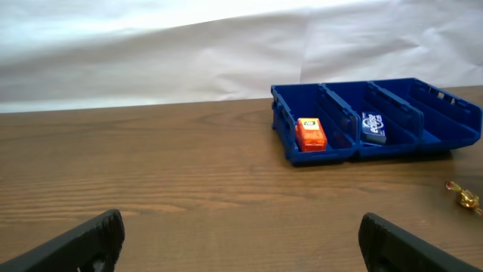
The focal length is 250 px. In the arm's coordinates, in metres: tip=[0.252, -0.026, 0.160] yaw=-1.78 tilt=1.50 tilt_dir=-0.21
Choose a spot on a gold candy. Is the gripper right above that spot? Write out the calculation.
Gold candy: pixel (469, 199)
Spot straight below the gripper: below the image
Offset right in the image ~ 0.281 m
Offset up in the image ~ 0.177 m
Image right, in the arm's axes = (cos(yaw), sin(yaw)) = (cos(-1.78), sin(-1.78)) = (-0.208, -0.978)
Image up, in the arm's axes = (-sin(yaw), cos(yaw)) = (0.978, -0.208)
Move = offset right * image right + offset up * image up = 0.281 * (-0.208, -0.978) + 0.177 * (0.978, -0.208) = (0.115, -0.312) m
New position = tip + move = (0.252, -0.026) + (0.115, -0.312) = (0.367, -0.338) m
Length of the move = sqrt(0.115**2 + (-0.312)**2) = 0.333 m
Lined up (within 0.02 m)? 0.333 >= 0.02, so no
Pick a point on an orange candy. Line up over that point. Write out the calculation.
Orange candy: pixel (309, 131)
Spot straight below the gripper: below the image
Offset right in the image ~ 0.098 m
Offset up in the image ~ 0.284 m
Image right, in the arm's axes = (cos(yaw), sin(yaw)) = (cos(-1.78), sin(-1.78)) = (-0.208, -0.978)
Image up, in the arm's axes = (-sin(yaw), cos(yaw)) = (0.978, -0.208)
Move = offset right * image right + offset up * image up = 0.098 * (-0.208, -0.978) + 0.284 * (0.978, -0.208) = (0.257, -0.155) m
New position = tip + move = (0.252, -0.026) + (0.257, -0.155) = (0.509, -0.181) m
Length of the move = sqrt(0.257**2 + (-0.155)**2) = 0.300 m
Already lined up (within 0.02 m)? 0.300 >= 0.02, so no
